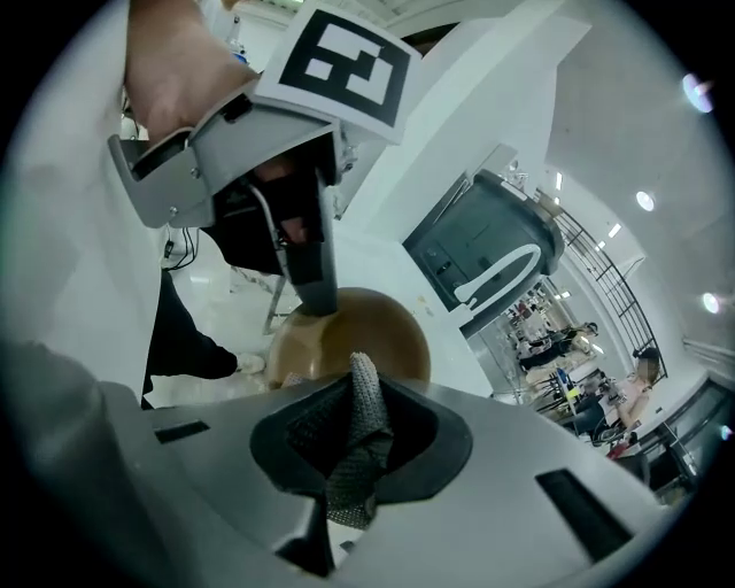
[request] How far does the camera sit from the spot at x=505, y=325? No need to be exact. Answer in a sentence.
[reply] Seen from the camera, the spot at x=505, y=325 lies at a depth of 3.06 m.
[request] Estimate, in the real 3D scene, the distance from the spot at x=440, y=325 to the spot at x=457, y=324. No need to be exact. Answer in a sentence.
[reply] The spot at x=440, y=325 and the spot at x=457, y=324 sit about 0.06 m from each other.
[request] need distance the spot at x=477, y=222 to the spot at x=505, y=325
No need to be exact. Answer in a sentence.
[reply] The estimated distance from the spot at x=505, y=325 to the spot at x=477, y=222 is 3.56 m.
[request] What's the z-distance of the spot at x=477, y=222 from the camera? No need to be exact. Answer in a sentence.
[reply] The picture puts the spot at x=477, y=222 at a depth of 0.68 m.
[request] Can you estimate how far the spot at x=493, y=218 is from the spot at x=405, y=201? No need to be exact. Answer in a sentence.
[reply] From the spot at x=405, y=201 to the spot at x=493, y=218 it is 0.40 m.
